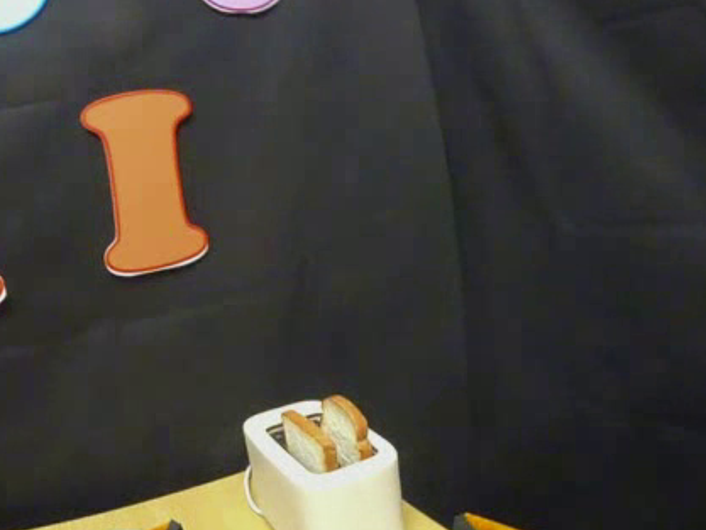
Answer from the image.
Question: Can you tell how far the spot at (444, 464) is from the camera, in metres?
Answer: Roughly 1.06m.

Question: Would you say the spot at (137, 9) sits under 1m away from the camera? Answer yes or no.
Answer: Yes

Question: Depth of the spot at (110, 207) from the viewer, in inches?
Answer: 28in, roughly.

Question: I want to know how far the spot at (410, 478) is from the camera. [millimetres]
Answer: 1024mm from the camera.

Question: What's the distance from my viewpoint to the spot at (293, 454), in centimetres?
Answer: About 52cm.

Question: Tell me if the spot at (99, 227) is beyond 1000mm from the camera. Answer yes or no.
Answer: No

